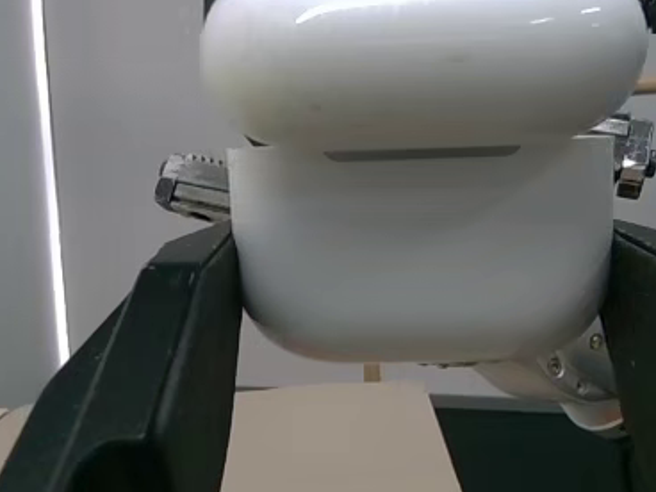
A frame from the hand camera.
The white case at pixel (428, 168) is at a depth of 8.5 cm.
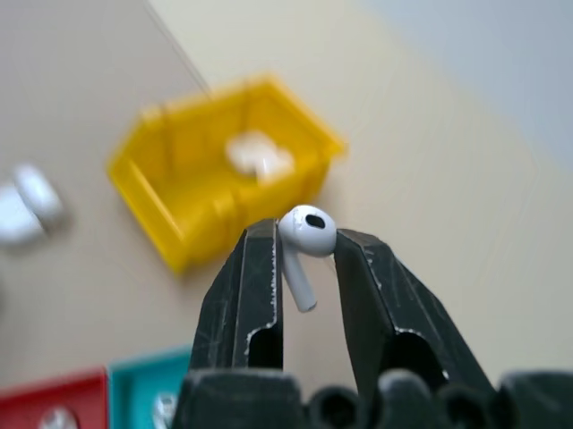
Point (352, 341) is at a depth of 7.8 cm.
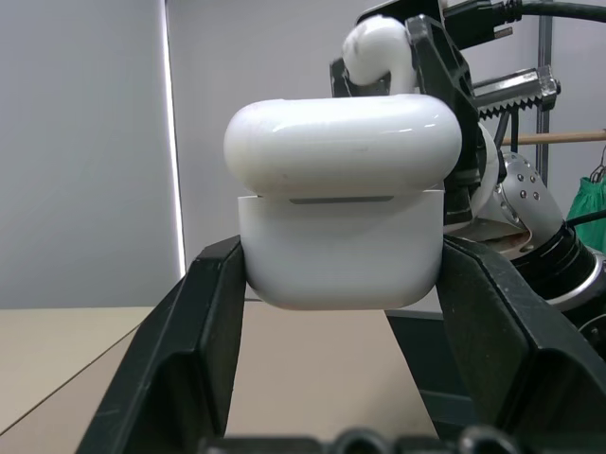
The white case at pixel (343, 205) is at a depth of 8.7 cm.
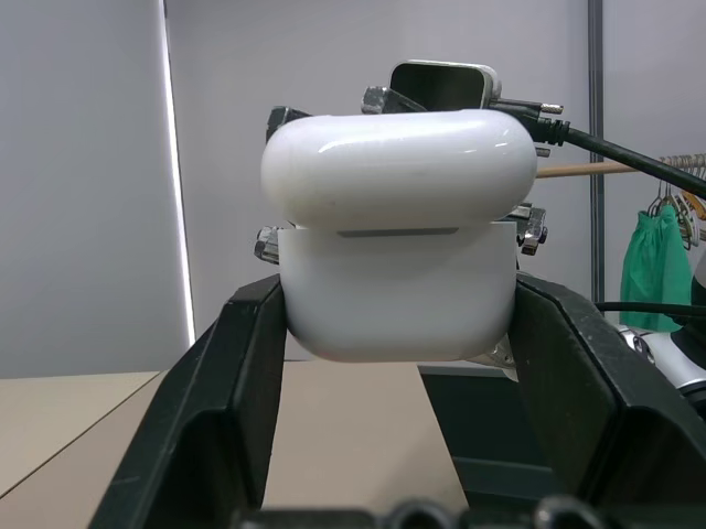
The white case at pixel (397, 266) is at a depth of 8.7 cm.
